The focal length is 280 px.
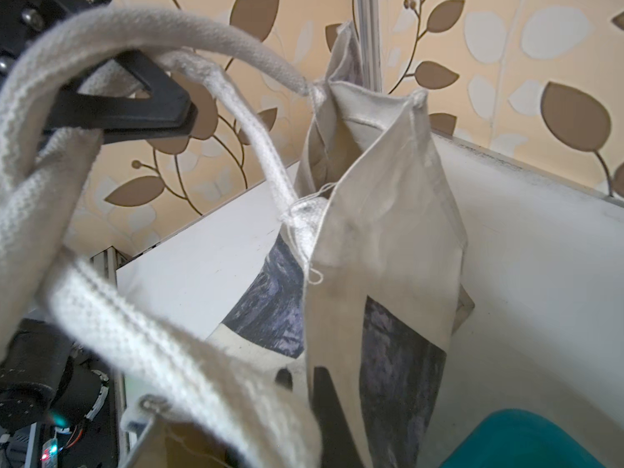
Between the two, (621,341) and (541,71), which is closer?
(621,341)

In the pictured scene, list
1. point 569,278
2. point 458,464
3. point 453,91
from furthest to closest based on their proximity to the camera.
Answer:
point 453,91 → point 569,278 → point 458,464

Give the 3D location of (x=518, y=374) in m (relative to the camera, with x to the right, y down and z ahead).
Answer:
(0.219, 0.140, 0.310)

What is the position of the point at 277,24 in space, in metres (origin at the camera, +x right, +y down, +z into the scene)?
(-0.069, -0.396, 0.548)

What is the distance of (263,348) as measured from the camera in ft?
1.249

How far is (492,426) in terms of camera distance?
0.203 m

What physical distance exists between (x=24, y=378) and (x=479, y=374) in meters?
0.475

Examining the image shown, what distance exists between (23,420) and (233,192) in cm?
50.8

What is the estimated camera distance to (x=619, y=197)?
43.5 centimetres

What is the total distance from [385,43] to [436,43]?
5.60 inches

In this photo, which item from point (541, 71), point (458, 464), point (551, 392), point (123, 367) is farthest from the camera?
point (541, 71)

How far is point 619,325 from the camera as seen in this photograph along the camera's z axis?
31.9cm

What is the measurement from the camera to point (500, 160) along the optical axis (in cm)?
51.8

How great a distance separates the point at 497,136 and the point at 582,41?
0.177m

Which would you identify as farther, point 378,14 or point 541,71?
point 378,14

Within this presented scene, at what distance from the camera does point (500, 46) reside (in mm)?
458

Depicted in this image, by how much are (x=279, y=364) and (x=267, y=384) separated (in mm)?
321

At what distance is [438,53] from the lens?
0.554 meters

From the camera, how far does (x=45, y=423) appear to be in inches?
12.73

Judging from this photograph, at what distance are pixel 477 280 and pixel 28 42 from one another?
453 mm

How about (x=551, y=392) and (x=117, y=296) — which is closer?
(x=117, y=296)

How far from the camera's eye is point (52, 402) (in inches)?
12.43

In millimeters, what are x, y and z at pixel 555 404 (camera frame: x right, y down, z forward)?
(239, 157, 288)
